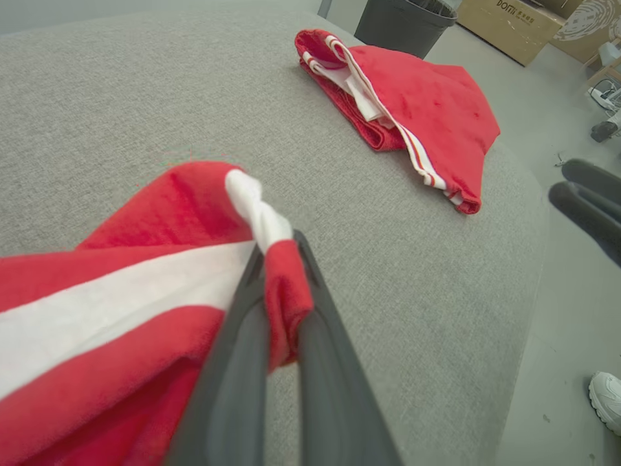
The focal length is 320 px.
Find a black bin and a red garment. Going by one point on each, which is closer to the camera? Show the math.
Black bin: at (403, 24), depth ~ 99.8 cm
Red garment: at (438, 125), depth ~ 30.3 cm
Compare the depths: 30.3 < 99.8
Closer to the camera: red garment
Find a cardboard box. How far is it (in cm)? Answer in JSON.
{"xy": [515, 24], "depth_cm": 202.4}
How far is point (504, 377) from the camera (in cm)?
21.3
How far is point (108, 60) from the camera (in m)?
0.25
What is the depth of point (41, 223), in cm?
15.4
